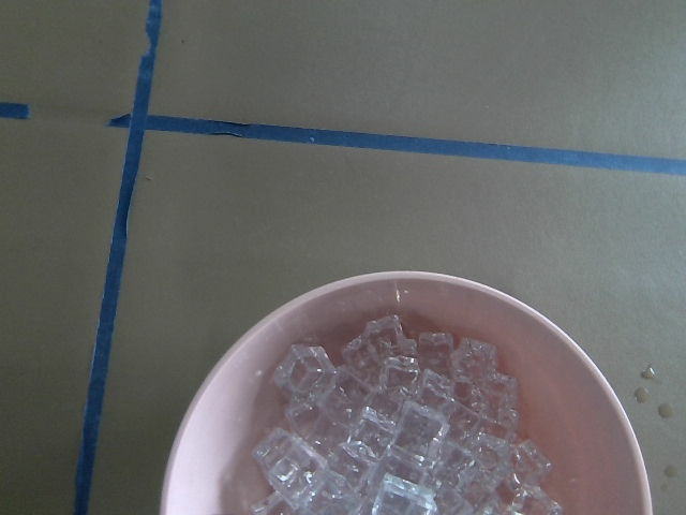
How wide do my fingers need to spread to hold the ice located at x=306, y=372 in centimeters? Somewhere near 3.1 cm.
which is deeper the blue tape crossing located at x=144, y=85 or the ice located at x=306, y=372 The blue tape crossing is further away.
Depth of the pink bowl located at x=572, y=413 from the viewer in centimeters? Close to 23.7 cm.
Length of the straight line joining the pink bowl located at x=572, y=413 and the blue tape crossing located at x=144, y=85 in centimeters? 31.9 cm
